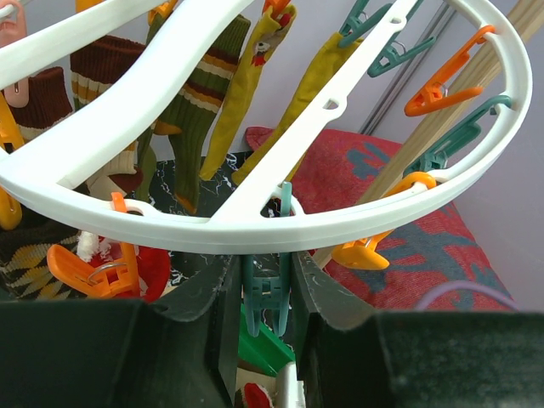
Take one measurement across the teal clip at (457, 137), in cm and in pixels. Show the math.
Real size ≈ 1.1 cm
Edges: (450, 129), (464, 145)
Apparent size = √((464 - 450)² + (145 - 129)²) = 21 px
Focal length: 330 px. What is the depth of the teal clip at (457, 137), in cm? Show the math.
Depth = focal length × real size / apparent size = 330 × 1.1 / 21 = 17.3 cm
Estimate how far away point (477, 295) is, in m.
0.519
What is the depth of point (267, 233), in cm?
10.9
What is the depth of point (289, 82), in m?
0.693
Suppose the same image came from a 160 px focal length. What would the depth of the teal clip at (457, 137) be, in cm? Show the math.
Depth = focal length × real size / apparent size = 160 × 1.1 / 21 = 8.4 cm
